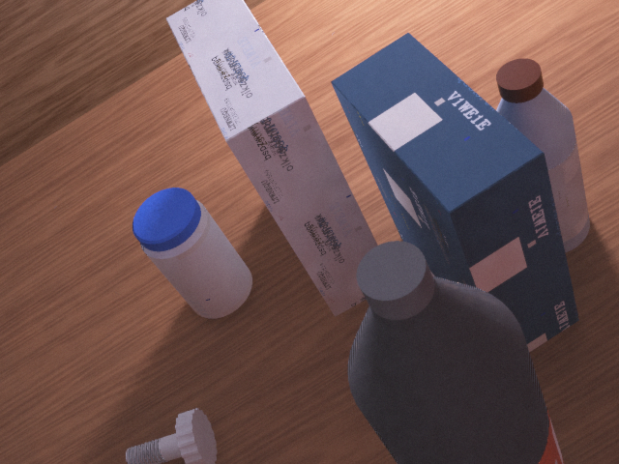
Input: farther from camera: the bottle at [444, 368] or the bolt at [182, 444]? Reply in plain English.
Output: The bolt, by depth.
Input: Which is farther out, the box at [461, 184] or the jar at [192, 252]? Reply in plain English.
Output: The jar, by depth.
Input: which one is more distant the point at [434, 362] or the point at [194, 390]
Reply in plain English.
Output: Probably the point at [194, 390].
